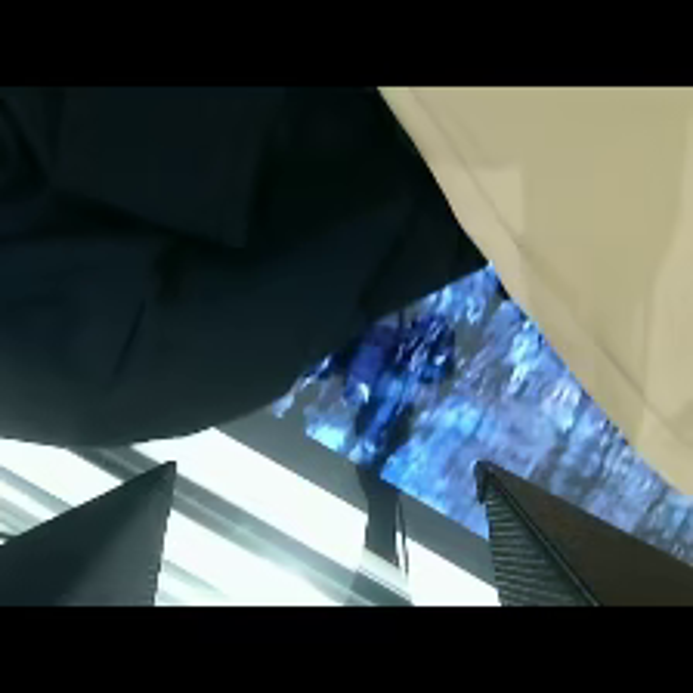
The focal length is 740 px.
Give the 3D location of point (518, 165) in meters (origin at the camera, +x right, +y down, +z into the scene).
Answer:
(0.085, -0.085, 0.325)

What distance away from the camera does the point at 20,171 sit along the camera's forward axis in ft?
1.01

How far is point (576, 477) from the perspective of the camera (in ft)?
1.22

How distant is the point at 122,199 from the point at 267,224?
58 mm

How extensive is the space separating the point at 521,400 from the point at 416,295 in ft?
0.25

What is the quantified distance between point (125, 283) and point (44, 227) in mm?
41

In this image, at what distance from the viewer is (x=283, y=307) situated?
0.32 meters

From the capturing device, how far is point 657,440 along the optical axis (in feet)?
1.17

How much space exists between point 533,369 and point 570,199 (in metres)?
0.09

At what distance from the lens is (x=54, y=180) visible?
0.29 meters

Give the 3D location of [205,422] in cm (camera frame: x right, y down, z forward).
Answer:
(-5.0, 2.7, 32.0)

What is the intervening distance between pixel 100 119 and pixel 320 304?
0.381 ft

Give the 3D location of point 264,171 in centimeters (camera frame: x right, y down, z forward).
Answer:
(-2.3, -7.4, 29.3)

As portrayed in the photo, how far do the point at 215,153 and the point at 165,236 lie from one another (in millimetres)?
37

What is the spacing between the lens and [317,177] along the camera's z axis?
30.7cm

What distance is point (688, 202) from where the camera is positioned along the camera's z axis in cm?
32.9

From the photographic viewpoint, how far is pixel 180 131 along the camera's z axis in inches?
11.26

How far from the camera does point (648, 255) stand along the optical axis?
13.26 inches
